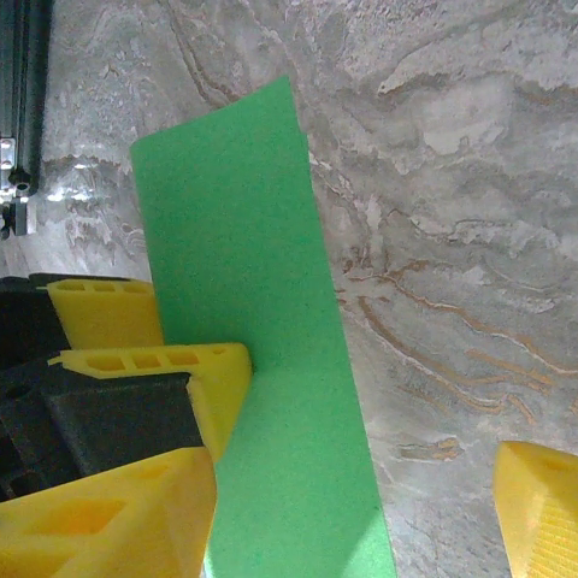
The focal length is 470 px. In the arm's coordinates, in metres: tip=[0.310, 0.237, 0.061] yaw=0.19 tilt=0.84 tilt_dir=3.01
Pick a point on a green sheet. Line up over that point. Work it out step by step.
Green sheet: at (240, 264)
Going straight down, the gripper lands at: (477, 397)
Error right in the picture ≈ -0.097 m
Error up in the picture ≈ 0.028 m
Picture right, in the arm's axes = (cos(yaw), sin(yaw)) = (cos(0.19), sin(0.19)) = (0.982, 0.189)
Picture up, in the arm's axes = (-sin(yaw), cos(yaw)) = (-0.189, 0.982)
Move = error right * picture right + error up * picture up = -0.097 * (0.982, 0.189) + 0.028 * (-0.189, 0.982) = (-0.101, 0.009) m
Goal = tip + move = (0.310, 0.237) + (-0.101, 0.009) = (0.209, 0.246) m
Distance to move = sqrt((-0.101)^2 + 0.009^2) = 0.101 m
Lined up to begin with (within 0.02 m)? 0.101 >= 0.02, so no
